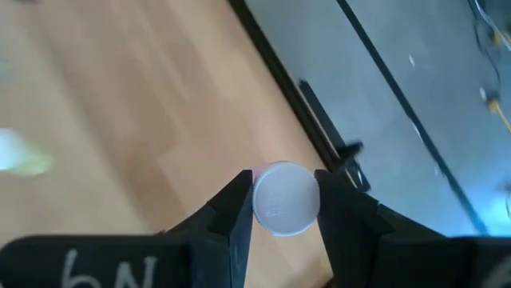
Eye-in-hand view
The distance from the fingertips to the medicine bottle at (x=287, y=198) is 15 mm.
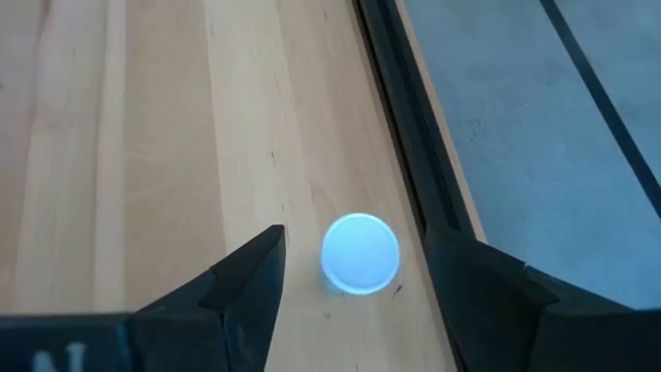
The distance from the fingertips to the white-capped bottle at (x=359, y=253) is 4 mm.
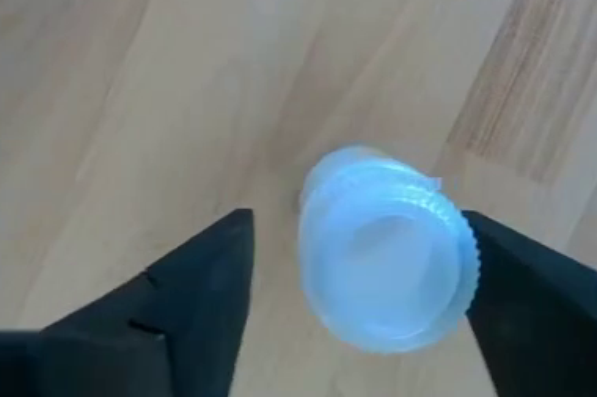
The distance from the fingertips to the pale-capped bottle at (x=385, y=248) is 16 mm.
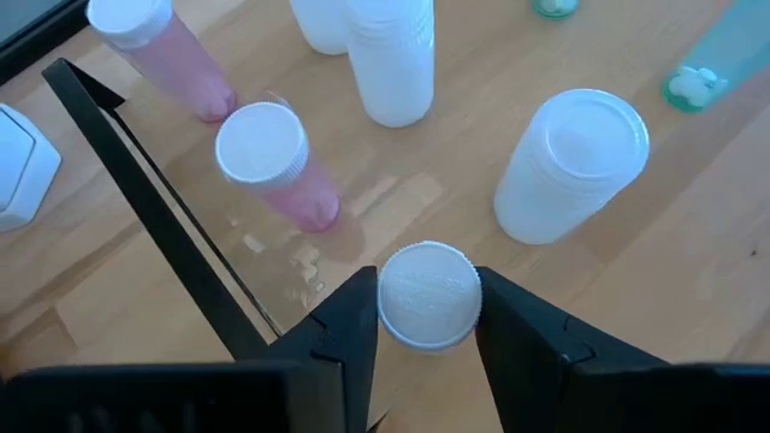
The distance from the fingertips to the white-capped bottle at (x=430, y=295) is 13 mm.
